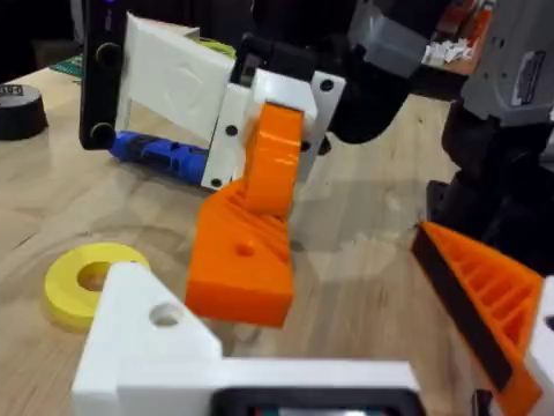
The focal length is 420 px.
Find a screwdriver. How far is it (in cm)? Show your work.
Pixel: (159, 156)
Endpoints: (154, 168), (164, 139)
Size in pixels = √((164 − 154)² + (168 − 139)²) = 31 px
True size ≈ 3.9 cm
Distance from the camera = focal length × true size ÷ size in pixels = 420 × 3.9 ÷ 31 = 52.8 cm
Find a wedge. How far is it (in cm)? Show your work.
Pixel: (246, 237)
Endpoints: (201, 205), (287, 217)
Size in pixels = √((287 − 201)² + (217 − 205)²) = 87 px
True size ≈ 3.8 cm
Distance from the camera = focal length × true size ÷ size in pixels = 420 × 3.8 ÷ 87 = 18.3 cm
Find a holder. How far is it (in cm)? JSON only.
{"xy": [148, 329], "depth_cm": 12.4}
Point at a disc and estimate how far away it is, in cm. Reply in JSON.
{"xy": [90, 279], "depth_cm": 37.4}
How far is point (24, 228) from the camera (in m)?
0.426
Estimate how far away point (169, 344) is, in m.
0.120
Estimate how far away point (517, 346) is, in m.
0.138
